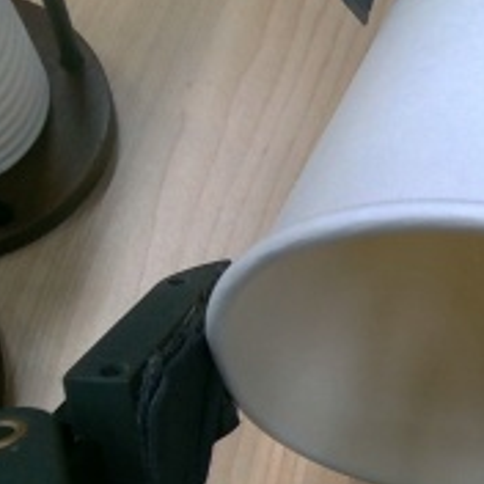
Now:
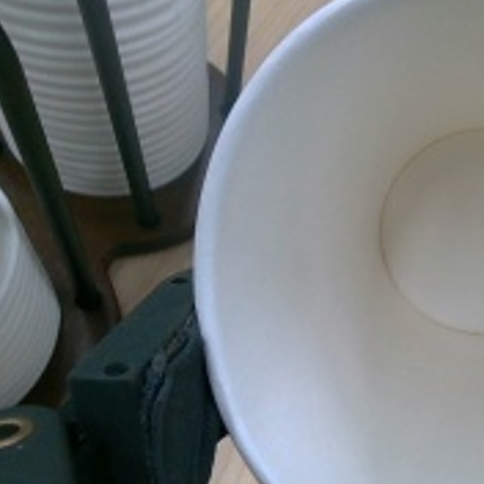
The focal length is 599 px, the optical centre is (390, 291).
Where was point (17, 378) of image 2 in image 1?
out of view
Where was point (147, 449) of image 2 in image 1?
on the gripper
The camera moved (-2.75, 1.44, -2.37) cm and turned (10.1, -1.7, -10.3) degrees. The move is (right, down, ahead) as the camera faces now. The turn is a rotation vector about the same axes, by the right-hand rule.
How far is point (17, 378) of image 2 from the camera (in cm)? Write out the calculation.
Same point in image 1: out of view, so can't triangulate
Depth ≈ 17.6 cm
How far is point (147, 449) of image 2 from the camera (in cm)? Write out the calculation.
Same point in image 1: it moves with the camera, so can't triangulate
Depth ≈ 7.0 cm
